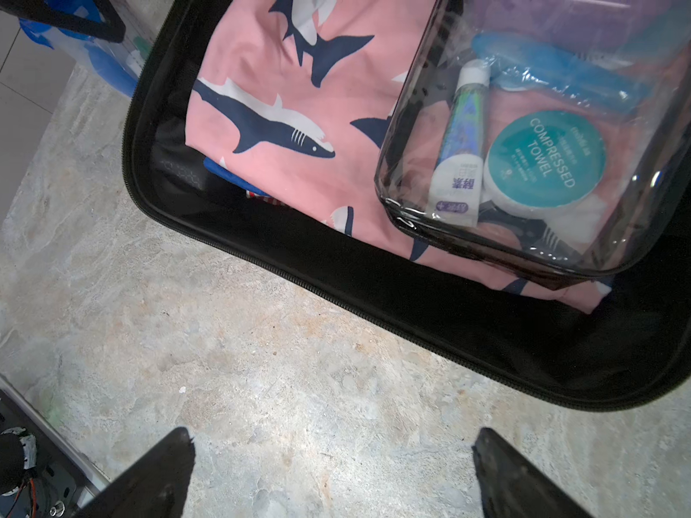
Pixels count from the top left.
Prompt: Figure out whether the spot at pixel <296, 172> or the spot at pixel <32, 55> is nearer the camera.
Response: the spot at pixel <296, 172>

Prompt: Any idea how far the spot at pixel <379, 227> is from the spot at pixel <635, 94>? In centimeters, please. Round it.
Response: 16 centimeters

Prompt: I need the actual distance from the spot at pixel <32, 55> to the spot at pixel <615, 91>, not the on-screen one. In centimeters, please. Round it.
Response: 74 centimeters

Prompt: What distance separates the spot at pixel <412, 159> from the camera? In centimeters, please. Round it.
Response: 22 centimeters

